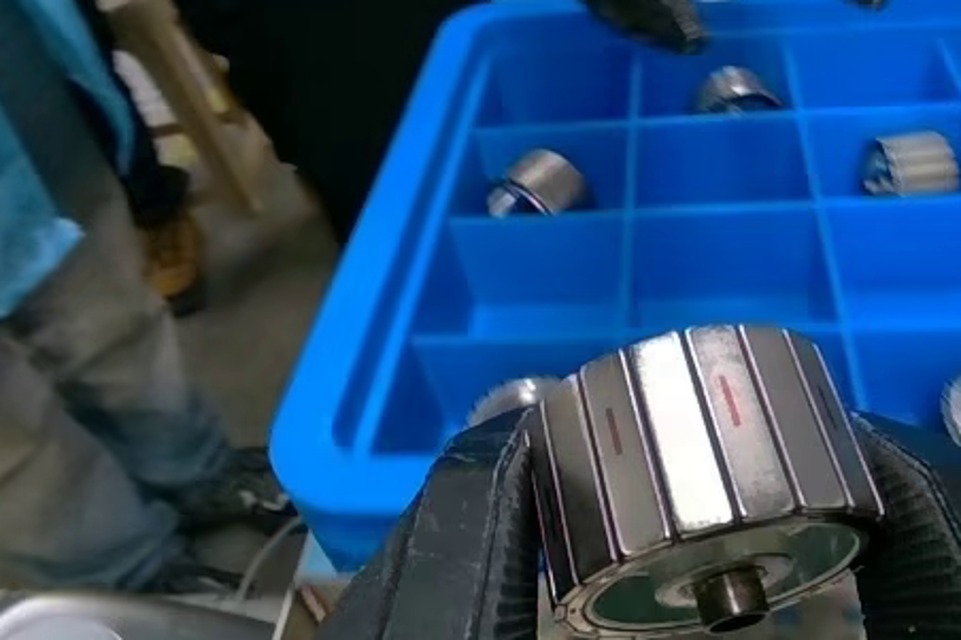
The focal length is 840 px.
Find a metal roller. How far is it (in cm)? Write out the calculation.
Location: (700, 473)
Endpoints: (539, 506), (861, 457)
Size in the image = √((861 - 539)² + (506 - 457)²) = 326 px
Actual size ≈ 3.3 cm
Distance from the camera = focal length × actual size / size in the image = 840 × 3.3 / 326 = 8.5 cm
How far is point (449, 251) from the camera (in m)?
0.243
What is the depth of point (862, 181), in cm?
27.3
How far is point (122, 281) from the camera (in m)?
0.906
